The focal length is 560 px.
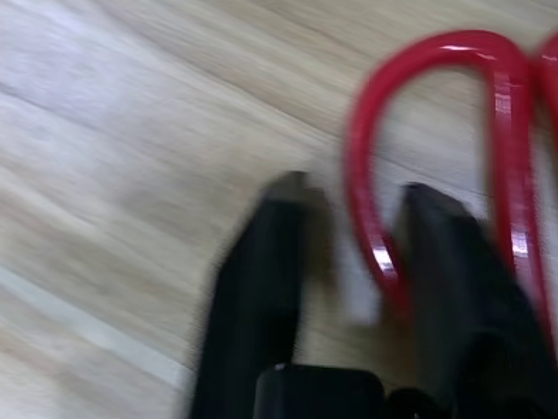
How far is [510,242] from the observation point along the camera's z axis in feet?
0.404

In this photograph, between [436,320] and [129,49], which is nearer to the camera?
[436,320]

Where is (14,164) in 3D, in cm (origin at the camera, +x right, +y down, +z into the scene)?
(-6.9, -1.2, 15.1)

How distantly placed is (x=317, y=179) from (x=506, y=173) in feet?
0.146

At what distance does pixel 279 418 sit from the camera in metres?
0.062

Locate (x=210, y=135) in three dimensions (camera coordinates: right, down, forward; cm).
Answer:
(-1.7, -1.9, 14.2)

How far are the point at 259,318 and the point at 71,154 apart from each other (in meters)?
0.090

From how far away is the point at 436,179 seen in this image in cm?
13.1

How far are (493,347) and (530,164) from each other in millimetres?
63

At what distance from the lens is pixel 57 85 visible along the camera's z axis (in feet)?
0.501

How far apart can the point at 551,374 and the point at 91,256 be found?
0.359ft

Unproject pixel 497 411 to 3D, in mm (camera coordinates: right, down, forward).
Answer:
(26, 24, 67)

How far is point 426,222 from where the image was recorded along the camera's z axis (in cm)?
10.6

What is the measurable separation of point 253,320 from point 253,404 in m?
0.013

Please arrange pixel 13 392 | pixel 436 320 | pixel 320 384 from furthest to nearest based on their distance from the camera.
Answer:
pixel 13 392 → pixel 436 320 → pixel 320 384

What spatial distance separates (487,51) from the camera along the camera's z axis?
0.128 metres

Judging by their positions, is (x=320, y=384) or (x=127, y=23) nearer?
(x=320, y=384)

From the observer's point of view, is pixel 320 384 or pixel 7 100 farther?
pixel 7 100

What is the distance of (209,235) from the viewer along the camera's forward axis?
0.455 feet

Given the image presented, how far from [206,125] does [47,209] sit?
4.6 centimetres

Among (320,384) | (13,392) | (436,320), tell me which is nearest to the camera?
(320,384)

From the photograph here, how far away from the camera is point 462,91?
5.24 inches

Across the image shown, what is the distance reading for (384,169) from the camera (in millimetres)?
135
